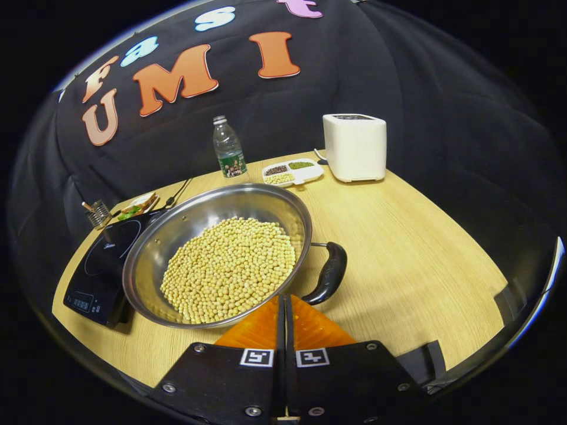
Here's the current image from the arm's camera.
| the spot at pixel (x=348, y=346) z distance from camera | 62mm. |
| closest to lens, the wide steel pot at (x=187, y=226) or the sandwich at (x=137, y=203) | The wide steel pot. |
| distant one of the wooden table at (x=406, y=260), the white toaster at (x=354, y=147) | The white toaster. |
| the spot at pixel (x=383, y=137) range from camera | 317mm. |
